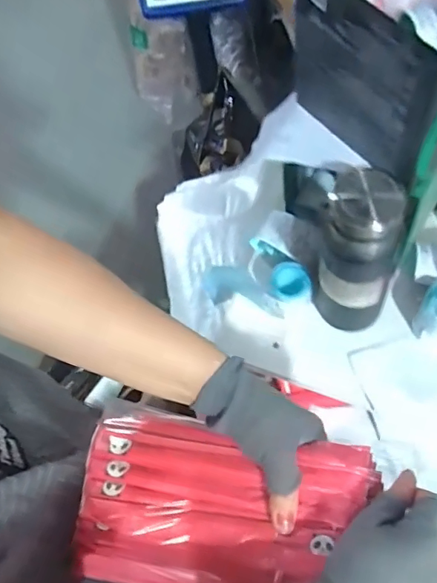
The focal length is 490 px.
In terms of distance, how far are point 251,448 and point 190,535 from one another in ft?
0.28

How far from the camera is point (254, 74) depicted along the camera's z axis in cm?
170.8

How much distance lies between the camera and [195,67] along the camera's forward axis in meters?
1.65

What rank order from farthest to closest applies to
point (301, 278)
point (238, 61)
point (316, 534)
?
point (238, 61) > point (301, 278) > point (316, 534)

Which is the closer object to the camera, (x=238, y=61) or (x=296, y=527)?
(x=296, y=527)

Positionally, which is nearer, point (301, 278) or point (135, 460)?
point (135, 460)

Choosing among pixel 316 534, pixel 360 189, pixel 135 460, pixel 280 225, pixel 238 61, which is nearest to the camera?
pixel 316 534

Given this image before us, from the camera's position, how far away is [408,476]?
1.103 ft

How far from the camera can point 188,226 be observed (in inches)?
44.86

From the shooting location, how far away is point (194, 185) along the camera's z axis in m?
1.17

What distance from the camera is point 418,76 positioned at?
0.40 metres

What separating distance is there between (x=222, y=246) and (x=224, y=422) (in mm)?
758

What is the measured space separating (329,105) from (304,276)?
7.26 inches

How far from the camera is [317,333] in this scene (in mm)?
619

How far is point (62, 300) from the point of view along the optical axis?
0.35m

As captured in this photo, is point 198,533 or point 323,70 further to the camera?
point 323,70

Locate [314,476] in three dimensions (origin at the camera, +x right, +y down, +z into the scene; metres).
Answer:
(0.072, 0.140, 0.345)

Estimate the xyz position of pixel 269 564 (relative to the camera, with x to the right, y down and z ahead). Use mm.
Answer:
(36, 201, 330)

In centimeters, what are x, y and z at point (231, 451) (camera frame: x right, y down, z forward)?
(1.0, 12.8, 37.6)

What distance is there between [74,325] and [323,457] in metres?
0.20

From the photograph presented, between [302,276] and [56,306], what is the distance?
32.9cm

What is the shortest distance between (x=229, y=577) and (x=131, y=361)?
0.584ft

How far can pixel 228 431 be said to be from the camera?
0.36 m
